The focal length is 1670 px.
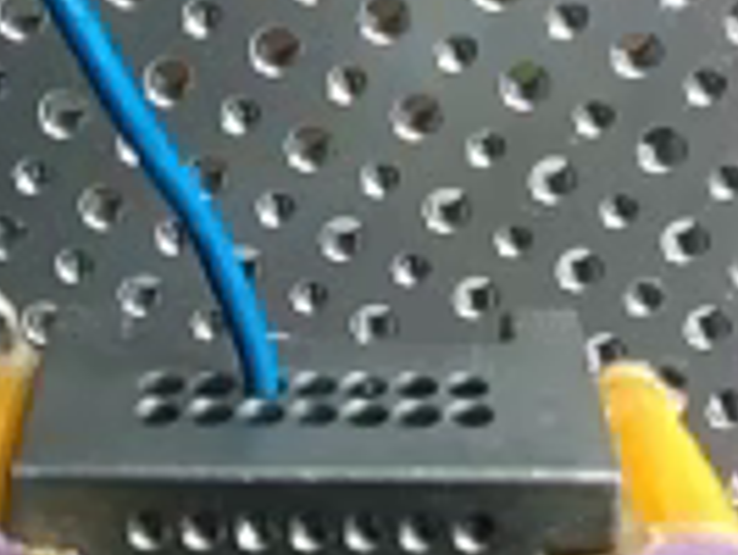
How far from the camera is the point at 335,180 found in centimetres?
30.4

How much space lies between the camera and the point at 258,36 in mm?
290

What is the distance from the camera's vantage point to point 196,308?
1.045 feet

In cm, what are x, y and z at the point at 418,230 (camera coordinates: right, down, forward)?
(0.9, -0.9, 31.0)

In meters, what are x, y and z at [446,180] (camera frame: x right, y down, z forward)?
(0.014, -0.018, 0.305)

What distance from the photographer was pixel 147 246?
311mm

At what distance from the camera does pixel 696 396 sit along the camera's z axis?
0.332 m

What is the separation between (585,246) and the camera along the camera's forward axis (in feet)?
1.029

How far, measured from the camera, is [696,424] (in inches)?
13.21

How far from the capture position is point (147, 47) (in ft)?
0.950

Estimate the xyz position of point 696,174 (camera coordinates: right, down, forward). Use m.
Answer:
(0.059, -0.019, 0.306)

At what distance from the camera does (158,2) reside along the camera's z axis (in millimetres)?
285
